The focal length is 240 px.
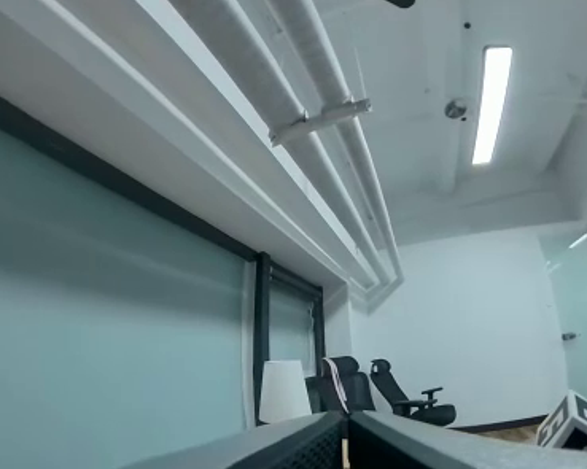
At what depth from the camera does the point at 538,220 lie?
90.55 inches

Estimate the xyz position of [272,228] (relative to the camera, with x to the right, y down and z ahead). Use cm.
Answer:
(-10.9, -3.5, 131.1)

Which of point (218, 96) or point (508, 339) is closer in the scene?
point (218, 96)

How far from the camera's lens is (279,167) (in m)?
1.245

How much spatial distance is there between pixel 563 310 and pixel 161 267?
388.0cm

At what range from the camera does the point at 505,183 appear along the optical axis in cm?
276.7

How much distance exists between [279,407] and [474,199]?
3.670 m

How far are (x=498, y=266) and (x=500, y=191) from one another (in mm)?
1189

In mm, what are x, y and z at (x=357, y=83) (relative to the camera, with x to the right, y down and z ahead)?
(517, -1420, 2108)

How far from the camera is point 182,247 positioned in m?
1.183

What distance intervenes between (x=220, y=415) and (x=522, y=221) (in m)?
3.925

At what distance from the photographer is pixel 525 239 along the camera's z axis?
2.301 metres

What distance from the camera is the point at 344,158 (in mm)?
2667

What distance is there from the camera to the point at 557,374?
138.3cm

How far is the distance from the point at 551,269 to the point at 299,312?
3.164 metres

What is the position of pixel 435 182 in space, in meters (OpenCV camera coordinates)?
(1.979, -0.850, 3.154)

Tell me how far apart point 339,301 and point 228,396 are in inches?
54.75

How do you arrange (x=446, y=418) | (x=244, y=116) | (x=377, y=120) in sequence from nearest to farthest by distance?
1. (x=244, y=116)
2. (x=446, y=418)
3. (x=377, y=120)

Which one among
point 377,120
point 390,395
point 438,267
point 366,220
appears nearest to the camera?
point 390,395

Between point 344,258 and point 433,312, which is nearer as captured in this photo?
point 344,258

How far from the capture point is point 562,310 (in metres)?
1.675

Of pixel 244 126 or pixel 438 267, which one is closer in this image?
pixel 244 126

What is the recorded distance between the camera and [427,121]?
2355 mm
